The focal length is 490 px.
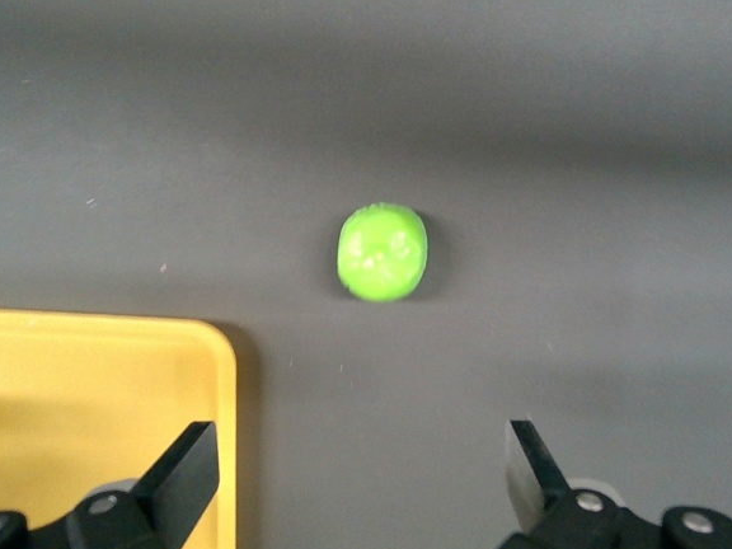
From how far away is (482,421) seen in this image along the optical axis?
419 mm

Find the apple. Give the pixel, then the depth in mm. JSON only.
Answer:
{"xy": [383, 252], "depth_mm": 338}

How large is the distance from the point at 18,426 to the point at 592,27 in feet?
1.924

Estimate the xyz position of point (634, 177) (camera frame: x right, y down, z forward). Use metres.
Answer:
(0.216, -0.078, 0.384)

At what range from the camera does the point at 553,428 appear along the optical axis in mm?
416

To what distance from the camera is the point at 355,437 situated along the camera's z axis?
0.427 m

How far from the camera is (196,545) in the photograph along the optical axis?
1.458 feet

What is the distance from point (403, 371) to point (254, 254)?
0.519 feet

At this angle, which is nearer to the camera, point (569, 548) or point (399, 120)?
point (569, 548)

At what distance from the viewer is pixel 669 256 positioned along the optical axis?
1.282 feet

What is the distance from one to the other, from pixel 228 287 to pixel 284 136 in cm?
13.3

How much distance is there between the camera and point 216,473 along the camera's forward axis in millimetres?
157

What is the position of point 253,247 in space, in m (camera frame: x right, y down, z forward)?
(-0.093, -0.023, 0.410)

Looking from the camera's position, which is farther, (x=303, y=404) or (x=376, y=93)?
(x=303, y=404)

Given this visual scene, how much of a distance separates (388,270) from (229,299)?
152mm

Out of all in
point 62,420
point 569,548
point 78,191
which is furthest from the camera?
point 62,420

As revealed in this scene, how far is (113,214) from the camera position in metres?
0.413

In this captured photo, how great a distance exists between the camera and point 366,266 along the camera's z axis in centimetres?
34.2
